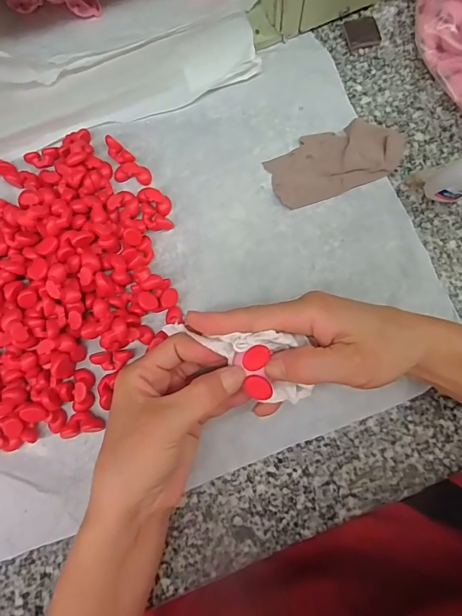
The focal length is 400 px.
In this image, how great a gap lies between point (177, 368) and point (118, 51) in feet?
0.899

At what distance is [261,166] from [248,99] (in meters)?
0.067

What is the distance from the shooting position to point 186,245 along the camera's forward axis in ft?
1.075

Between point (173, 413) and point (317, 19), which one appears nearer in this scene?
point (173, 413)

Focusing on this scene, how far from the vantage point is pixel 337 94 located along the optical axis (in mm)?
329

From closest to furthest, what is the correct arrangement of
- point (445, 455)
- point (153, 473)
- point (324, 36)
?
point (153, 473)
point (445, 455)
point (324, 36)

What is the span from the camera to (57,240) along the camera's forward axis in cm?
29.6

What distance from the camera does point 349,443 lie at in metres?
0.313

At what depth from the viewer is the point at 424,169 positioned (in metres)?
0.328

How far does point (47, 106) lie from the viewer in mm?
326

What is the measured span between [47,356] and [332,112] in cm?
30.8

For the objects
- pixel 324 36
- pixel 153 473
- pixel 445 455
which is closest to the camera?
pixel 153 473

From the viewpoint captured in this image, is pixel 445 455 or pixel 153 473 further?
pixel 445 455

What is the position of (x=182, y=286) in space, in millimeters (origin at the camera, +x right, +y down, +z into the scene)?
(-39, -21, 326)

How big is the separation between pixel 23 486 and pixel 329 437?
230 mm

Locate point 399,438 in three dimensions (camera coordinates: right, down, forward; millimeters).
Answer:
(127, 94, 312)

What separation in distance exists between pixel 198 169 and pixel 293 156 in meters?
0.084

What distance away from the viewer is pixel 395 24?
1.118 ft

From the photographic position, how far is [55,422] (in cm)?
31.1

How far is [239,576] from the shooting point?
0.402 meters

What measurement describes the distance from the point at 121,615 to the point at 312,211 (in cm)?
30.0

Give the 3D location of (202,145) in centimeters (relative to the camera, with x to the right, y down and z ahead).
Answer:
(-2.5, -14.6, 33.4)

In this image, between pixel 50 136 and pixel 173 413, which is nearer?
pixel 173 413
